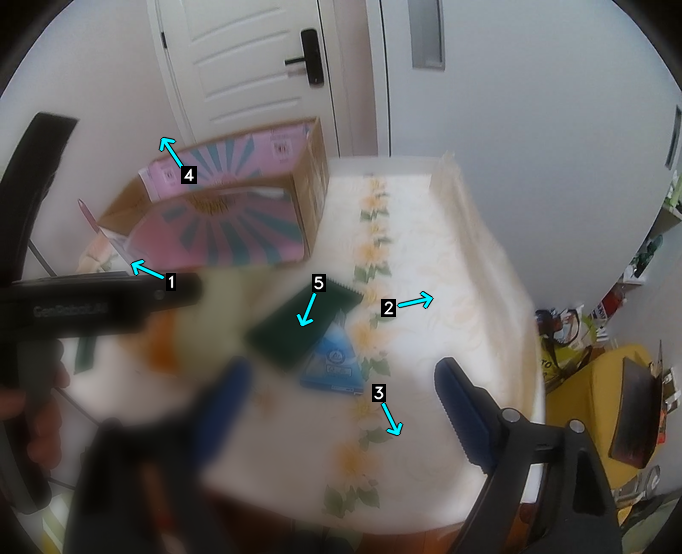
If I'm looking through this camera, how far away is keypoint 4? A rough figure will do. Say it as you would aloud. thirty-five inches
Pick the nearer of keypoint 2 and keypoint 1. keypoint 2
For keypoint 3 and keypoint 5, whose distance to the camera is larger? keypoint 5
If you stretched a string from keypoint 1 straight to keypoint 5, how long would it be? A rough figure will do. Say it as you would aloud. twelve inches
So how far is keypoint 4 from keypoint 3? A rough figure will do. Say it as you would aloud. fifty-six inches
